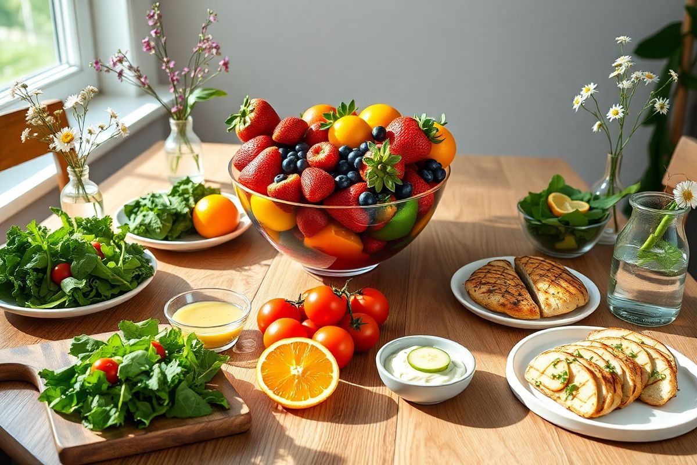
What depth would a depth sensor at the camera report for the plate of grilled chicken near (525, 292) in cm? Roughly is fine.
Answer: 120 centimetres
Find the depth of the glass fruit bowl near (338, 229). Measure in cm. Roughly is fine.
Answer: 120 centimetres
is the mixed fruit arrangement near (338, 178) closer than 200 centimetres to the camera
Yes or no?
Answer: Yes
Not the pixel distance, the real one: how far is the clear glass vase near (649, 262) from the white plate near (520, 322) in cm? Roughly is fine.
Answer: 16 centimetres
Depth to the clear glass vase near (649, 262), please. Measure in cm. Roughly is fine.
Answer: 116 centimetres
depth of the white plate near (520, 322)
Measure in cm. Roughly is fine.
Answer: 117 centimetres
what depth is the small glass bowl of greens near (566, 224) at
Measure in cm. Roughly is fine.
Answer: 133 centimetres
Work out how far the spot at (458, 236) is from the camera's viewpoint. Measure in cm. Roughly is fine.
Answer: 144 centimetres
